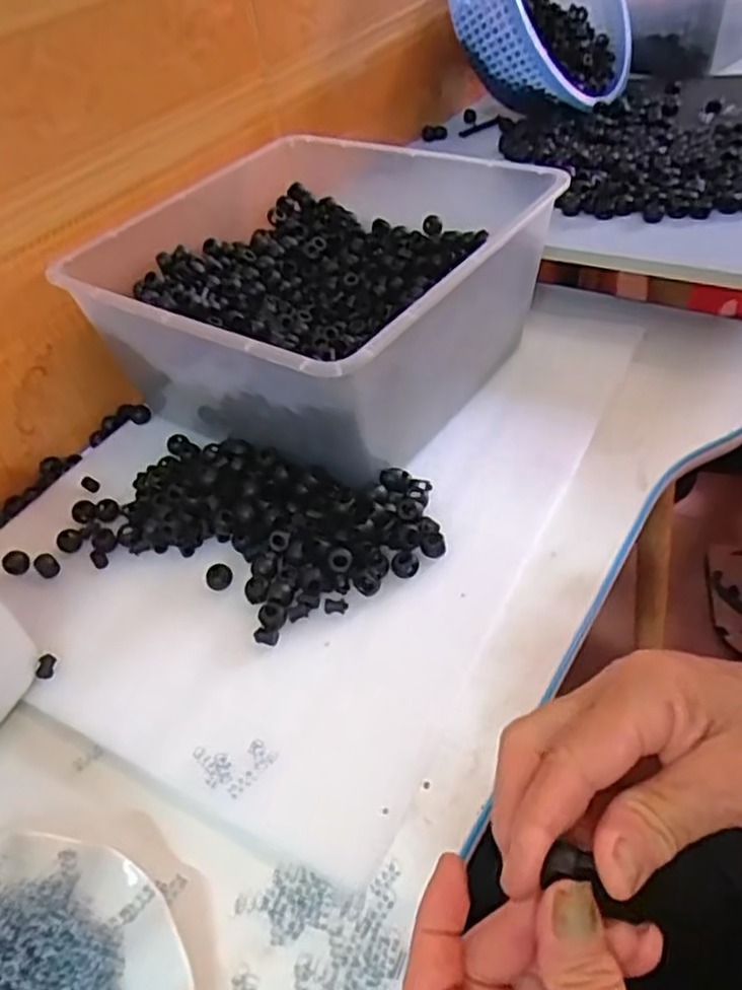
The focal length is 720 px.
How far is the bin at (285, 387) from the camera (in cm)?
58.8
